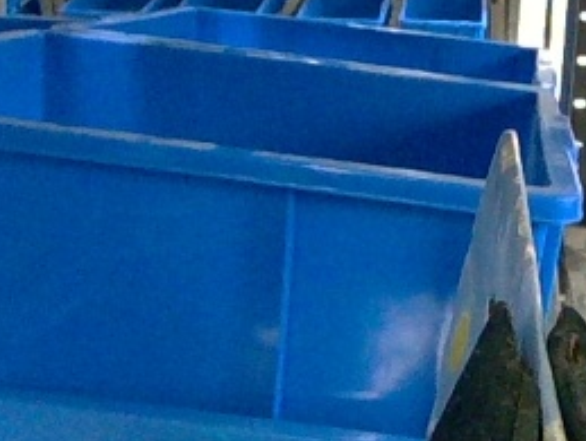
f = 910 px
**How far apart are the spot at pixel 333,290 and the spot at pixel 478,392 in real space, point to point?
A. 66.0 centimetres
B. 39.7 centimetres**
B

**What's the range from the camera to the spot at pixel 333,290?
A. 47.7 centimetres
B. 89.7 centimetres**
A

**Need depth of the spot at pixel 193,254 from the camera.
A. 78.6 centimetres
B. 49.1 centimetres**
B

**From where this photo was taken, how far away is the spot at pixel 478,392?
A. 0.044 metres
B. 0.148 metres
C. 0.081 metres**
C

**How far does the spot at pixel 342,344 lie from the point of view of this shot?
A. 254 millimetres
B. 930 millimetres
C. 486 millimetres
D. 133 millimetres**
C

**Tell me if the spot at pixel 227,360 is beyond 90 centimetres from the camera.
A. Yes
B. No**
B

